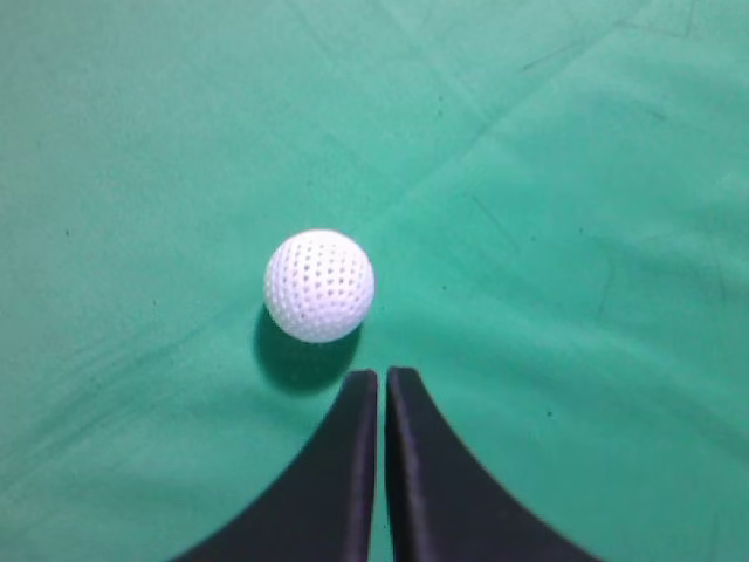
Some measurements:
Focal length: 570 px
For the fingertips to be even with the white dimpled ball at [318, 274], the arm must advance 7.7 centimetres.
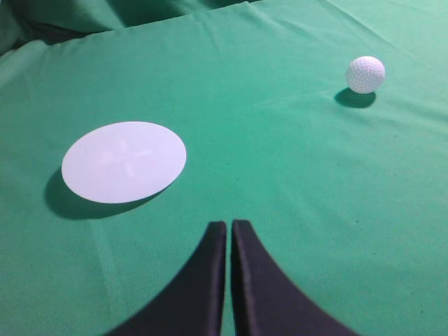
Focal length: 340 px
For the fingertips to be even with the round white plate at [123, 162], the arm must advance 21.4 centimetres.
